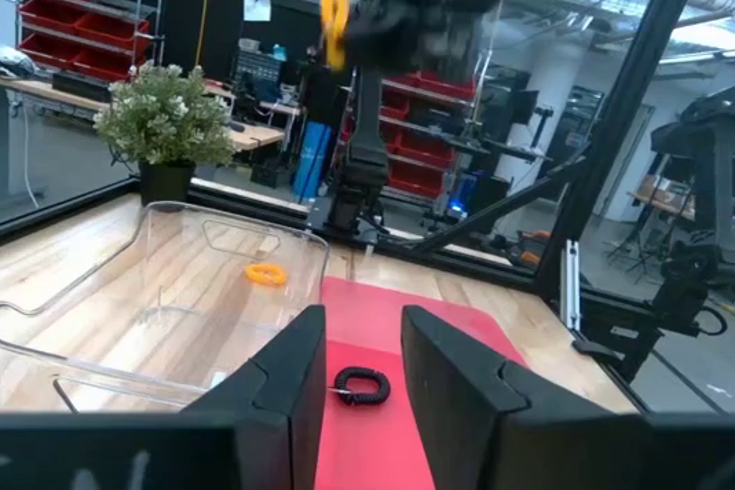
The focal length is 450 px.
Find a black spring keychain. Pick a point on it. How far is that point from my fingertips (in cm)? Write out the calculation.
Where the fingertips would meet: pixel (367, 328), depth ≈ 11.0 cm
Black spring keychain: pixel (354, 372), depth ≈ 41.9 cm
Ahead = object depth - fingertip depth = 41.9 - 11.0 = 30.9 cm
Right of the fingertips ≈ 1.7 cm
Down from the fingertips ≈ 9.5 cm
Distance = √(ahead² + right² + down²) = √(30.9² + 1.7² + 9.5²) = 32.4 cm
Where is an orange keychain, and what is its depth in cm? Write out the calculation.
Pixel: (269, 274)
Edge pixels: (245, 274), (285, 274)
Apparent size = 285 - 245 = 40 px
True size ≈ 5.4 cm
Distance = focal length × true size / apparent size = 450 × 5.4 / 40 = 60.8 cm
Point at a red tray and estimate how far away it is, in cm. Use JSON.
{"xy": [64, 18], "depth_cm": 354.3}
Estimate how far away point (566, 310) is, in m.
0.719
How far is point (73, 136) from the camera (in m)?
4.097
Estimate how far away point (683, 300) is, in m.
0.785
